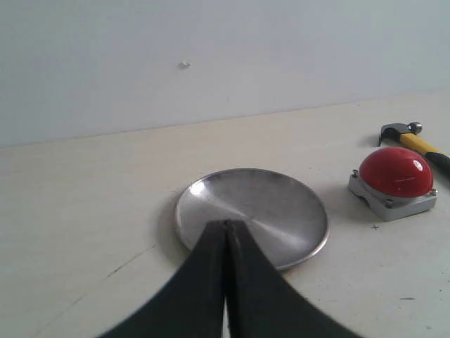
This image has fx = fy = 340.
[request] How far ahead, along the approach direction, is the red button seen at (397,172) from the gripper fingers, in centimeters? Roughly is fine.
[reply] I'd say 29 cm.
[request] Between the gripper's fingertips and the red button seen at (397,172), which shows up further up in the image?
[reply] The red button seen at (397,172) is further up in the image.
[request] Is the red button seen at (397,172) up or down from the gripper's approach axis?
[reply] The gripper should go down.
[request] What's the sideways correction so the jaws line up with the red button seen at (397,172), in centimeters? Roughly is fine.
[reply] It comes to 21 cm right.
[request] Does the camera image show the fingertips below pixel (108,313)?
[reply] No.
